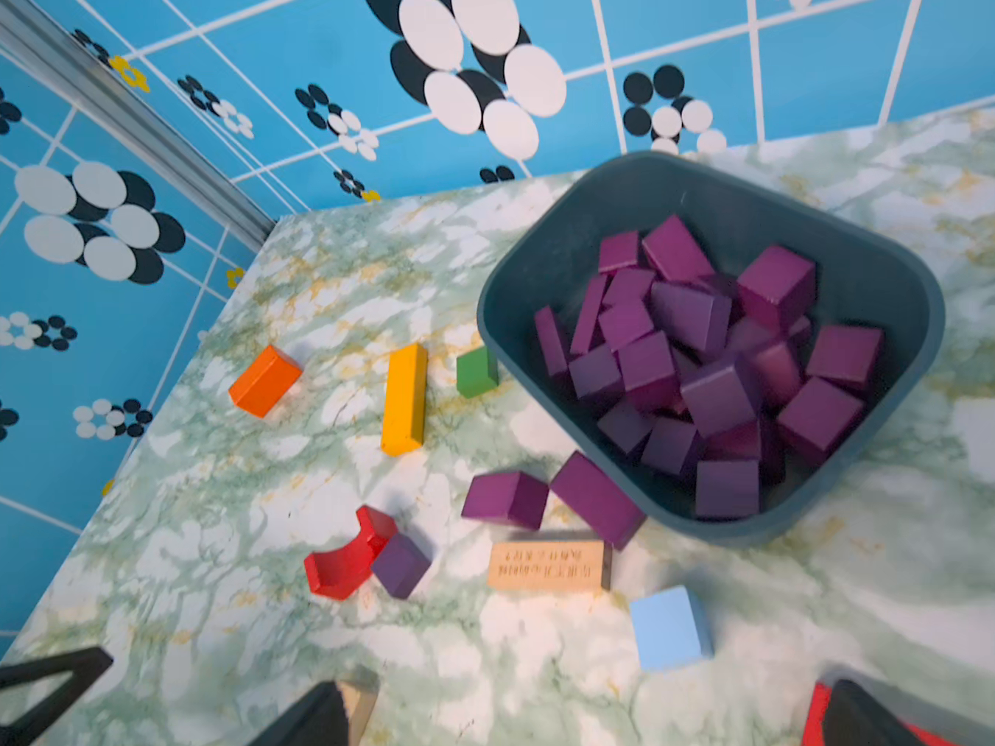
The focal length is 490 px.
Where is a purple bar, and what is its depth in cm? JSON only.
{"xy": [845, 347], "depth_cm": 25.1}
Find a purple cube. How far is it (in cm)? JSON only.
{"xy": [590, 494], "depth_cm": 29.1}
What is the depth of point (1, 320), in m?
0.509
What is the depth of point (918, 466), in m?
0.247
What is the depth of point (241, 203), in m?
0.662
